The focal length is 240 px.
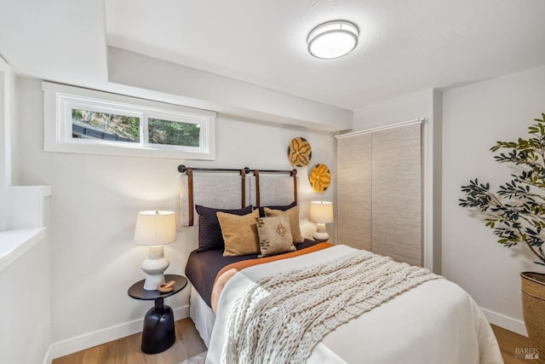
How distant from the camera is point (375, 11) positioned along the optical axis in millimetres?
1479

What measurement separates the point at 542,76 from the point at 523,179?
95cm

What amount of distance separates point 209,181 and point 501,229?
9.67 ft

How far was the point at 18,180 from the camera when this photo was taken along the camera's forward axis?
180 cm

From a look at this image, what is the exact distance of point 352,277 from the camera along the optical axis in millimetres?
1693

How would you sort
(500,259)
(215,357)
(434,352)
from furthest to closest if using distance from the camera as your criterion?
1. (500,259)
2. (215,357)
3. (434,352)

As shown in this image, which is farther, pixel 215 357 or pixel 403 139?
pixel 403 139

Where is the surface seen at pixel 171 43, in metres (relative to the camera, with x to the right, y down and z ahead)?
(-0.77, -1.06, 1.85)

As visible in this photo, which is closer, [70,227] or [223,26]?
[223,26]

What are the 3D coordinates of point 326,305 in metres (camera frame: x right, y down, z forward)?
(0.30, 0.68, 1.33)

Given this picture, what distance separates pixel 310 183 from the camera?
3.58 metres

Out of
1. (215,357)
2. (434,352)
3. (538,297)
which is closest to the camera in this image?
(434,352)

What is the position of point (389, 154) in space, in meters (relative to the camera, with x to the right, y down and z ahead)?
(1.49, -0.35, 3.07)

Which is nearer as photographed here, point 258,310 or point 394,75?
point 258,310

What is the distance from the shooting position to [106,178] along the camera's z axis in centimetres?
217

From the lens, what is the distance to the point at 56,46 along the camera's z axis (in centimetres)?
141

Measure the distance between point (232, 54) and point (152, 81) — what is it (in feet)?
2.41

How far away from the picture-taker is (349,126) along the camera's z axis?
11.7 ft

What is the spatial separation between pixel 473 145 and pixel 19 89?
163 inches

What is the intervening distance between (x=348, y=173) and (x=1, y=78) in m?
3.57

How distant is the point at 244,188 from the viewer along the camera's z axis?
9.50 feet

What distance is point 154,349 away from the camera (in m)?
1.99

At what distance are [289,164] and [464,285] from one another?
2.43 meters
